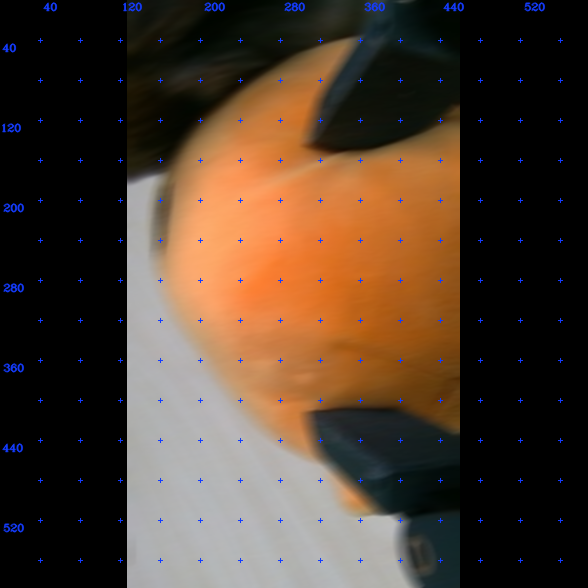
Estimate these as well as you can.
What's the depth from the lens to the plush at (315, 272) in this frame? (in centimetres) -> 8.3
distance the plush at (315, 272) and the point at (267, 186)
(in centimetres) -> 2.3
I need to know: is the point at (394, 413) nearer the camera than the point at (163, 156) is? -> Yes
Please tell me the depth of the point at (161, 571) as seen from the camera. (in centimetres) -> 29.3
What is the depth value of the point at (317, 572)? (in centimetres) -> 18.5
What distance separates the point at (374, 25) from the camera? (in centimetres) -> 6.8
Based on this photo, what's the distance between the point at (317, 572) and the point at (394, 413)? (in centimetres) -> 15.1
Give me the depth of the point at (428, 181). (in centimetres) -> 8.0
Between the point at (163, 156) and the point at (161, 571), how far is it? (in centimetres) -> 31.8
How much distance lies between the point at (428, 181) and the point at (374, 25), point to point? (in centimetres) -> 2.9
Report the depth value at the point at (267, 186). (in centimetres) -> 9.0
